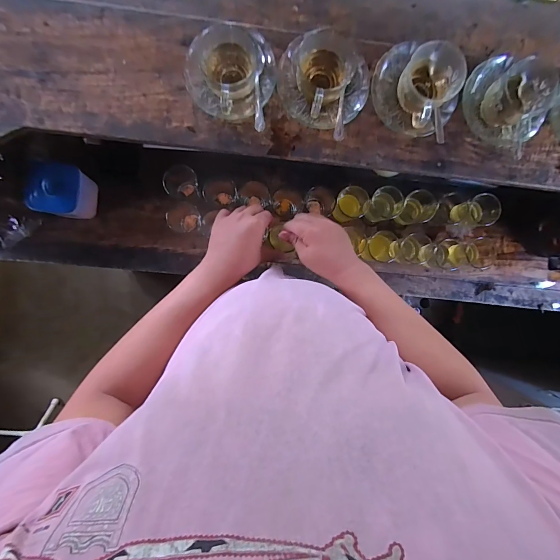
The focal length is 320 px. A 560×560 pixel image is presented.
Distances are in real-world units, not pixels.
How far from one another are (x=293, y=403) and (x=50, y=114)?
0.569m

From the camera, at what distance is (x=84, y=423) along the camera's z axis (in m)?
0.318

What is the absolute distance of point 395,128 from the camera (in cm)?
51.8

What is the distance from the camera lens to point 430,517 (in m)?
0.193

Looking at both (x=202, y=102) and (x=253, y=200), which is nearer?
(x=202, y=102)

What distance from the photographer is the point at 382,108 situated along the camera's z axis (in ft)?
1.675

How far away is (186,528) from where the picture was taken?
0.598 feet

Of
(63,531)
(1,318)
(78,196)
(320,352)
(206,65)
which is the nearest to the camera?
(63,531)

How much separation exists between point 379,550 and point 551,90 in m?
0.611

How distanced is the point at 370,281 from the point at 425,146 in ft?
0.789

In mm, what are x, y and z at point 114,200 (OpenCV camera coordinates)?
(-330, -158, 644)

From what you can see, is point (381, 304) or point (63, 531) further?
point (381, 304)

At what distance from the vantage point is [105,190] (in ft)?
2.111

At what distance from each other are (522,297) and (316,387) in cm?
64.0

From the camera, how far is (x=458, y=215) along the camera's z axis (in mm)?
650

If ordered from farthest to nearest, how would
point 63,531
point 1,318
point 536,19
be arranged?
1. point 1,318
2. point 536,19
3. point 63,531

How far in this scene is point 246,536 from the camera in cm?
17.9

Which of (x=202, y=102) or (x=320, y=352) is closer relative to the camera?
(x=320, y=352)

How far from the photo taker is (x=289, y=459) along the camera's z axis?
0.723 ft

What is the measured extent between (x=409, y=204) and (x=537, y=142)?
0.216m

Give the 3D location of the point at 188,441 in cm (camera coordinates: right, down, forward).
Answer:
(-6.3, 11.3, 22.5)

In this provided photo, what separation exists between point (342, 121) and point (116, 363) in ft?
1.576

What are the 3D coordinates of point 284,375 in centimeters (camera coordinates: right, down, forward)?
(0.4, 8.5, 28.9)
